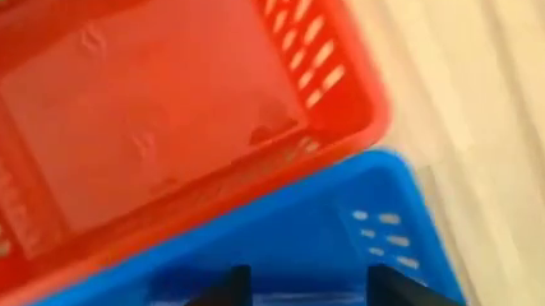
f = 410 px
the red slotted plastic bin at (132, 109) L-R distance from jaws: left: 6.5 centimeters
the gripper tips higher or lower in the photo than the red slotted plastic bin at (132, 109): lower
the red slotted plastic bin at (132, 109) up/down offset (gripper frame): up: 4.0 centimeters
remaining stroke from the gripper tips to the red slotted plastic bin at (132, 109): 6.3 centimeters
